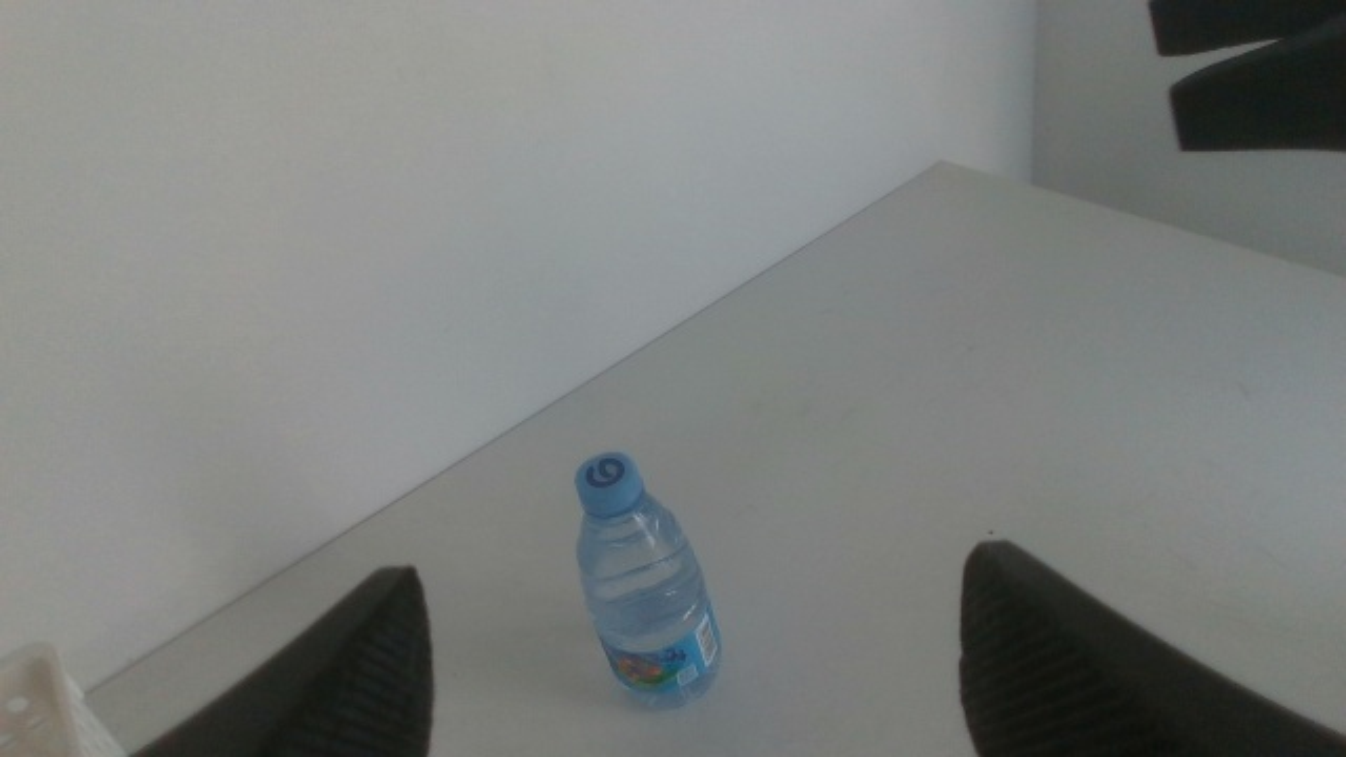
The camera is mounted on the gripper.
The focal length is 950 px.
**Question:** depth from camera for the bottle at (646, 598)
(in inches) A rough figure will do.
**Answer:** 19 in

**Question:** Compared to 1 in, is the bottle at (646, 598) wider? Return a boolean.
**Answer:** True

